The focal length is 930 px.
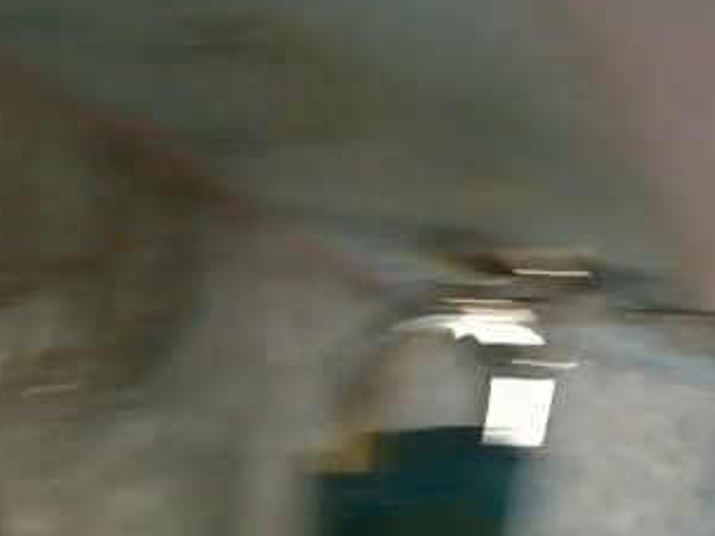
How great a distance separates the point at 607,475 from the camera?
1.154 feet

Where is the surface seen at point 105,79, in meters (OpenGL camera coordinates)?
(-0.026, 0.020, -0.094)

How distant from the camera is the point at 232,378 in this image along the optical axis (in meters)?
0.131

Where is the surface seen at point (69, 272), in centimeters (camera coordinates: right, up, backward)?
(-3.2, -0.1, -9.9)

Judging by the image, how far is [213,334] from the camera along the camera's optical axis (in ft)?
0.410

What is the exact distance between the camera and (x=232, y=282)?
126 mm

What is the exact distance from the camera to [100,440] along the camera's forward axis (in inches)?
4.30

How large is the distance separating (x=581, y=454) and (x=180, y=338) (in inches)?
8.73

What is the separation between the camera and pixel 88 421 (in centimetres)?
10.7

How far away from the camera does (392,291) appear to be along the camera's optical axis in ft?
0.553

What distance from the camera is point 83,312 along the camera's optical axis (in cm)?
10.2

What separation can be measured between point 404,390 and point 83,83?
0.350ft

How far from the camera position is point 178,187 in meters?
0.112

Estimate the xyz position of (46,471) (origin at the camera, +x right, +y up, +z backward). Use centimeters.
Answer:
(-3.5, -2.3, -10.2)
